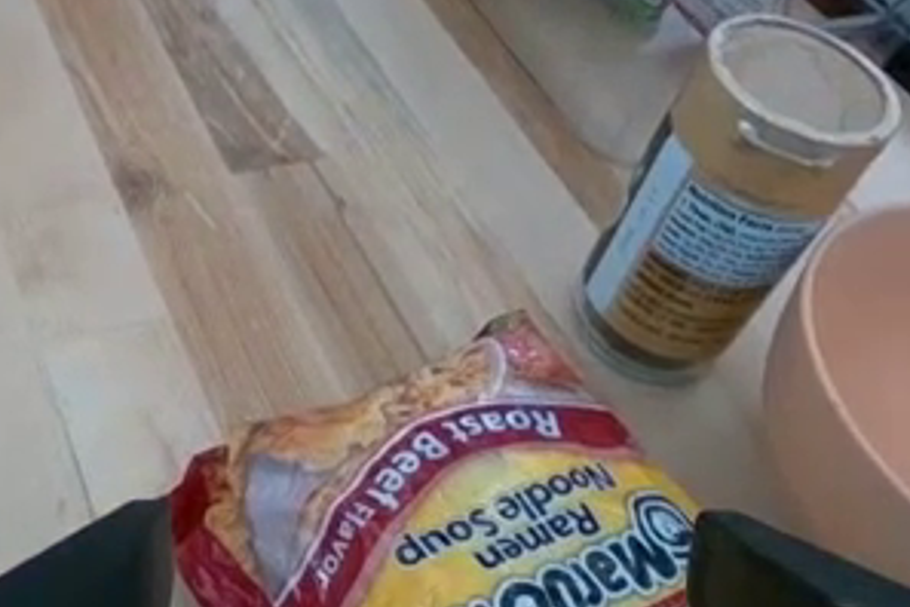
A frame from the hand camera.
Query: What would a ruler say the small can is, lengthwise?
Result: It comes to about 0.118 metres.
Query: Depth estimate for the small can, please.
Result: That's 0.265 metres.
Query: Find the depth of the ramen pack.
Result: That's 0.236 metres.
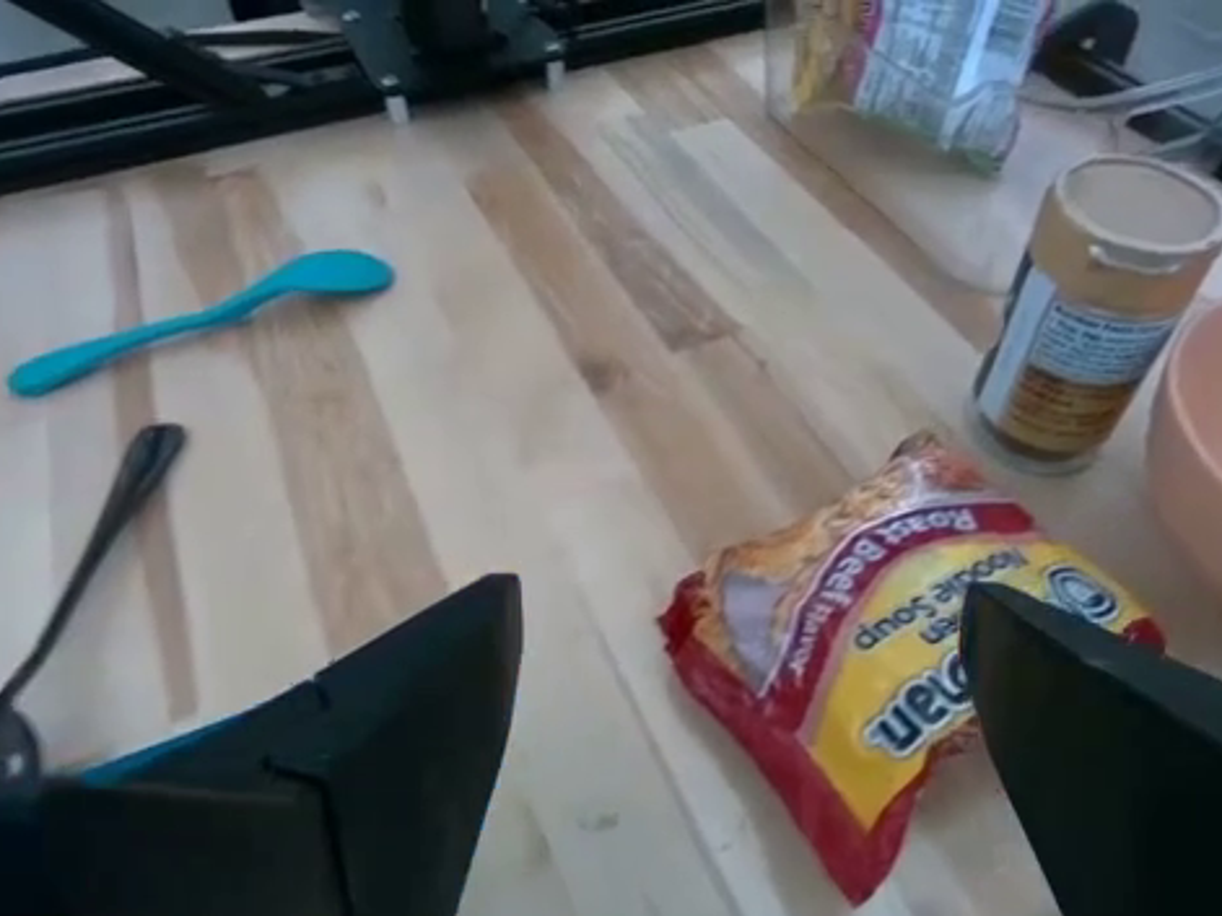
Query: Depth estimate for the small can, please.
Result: That's 0.284 metres.
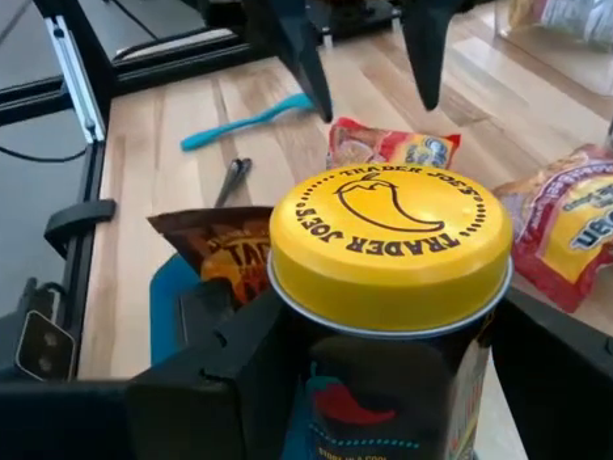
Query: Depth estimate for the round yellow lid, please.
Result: That's 0.077 metres.
